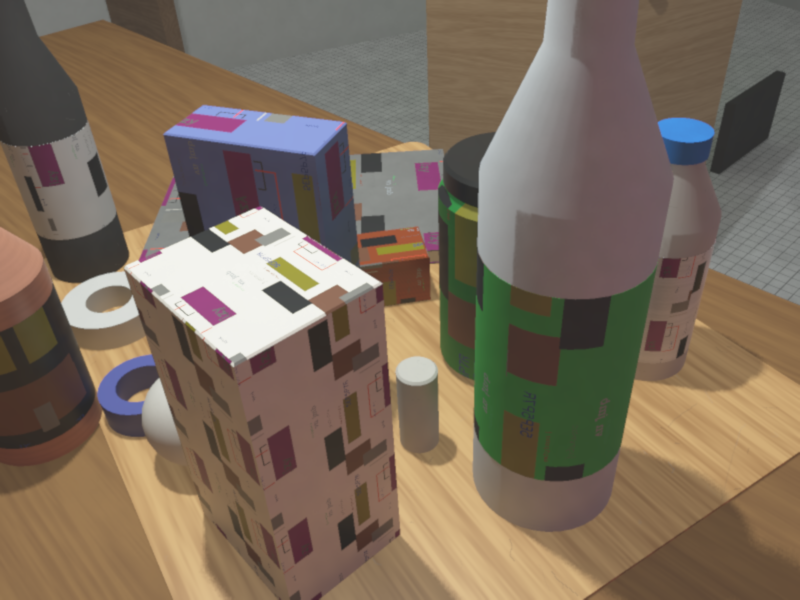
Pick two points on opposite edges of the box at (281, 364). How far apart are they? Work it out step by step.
Actual size ~ 18.0 cm
Edge pixels: (234, 218), (350, 574)
Size in the image = sqrt((350 - 234)**2 + (574 - 218)**2) = 374 px
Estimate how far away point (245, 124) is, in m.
0.383
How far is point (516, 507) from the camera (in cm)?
38.0
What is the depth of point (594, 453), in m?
0.353
